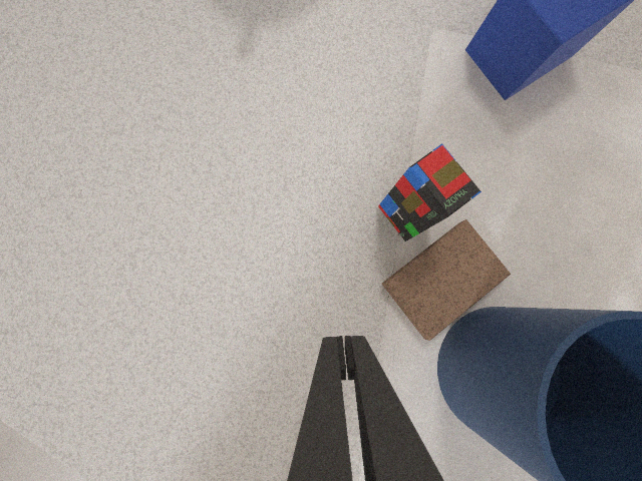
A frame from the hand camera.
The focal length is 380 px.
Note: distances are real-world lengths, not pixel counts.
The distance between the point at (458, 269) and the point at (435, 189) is 0.08 meters.
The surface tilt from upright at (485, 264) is 90°.
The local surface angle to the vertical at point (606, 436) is 0°.
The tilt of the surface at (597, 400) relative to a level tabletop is 90°.
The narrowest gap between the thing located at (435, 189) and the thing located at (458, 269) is 0.01 meters.
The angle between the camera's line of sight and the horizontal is 81°.
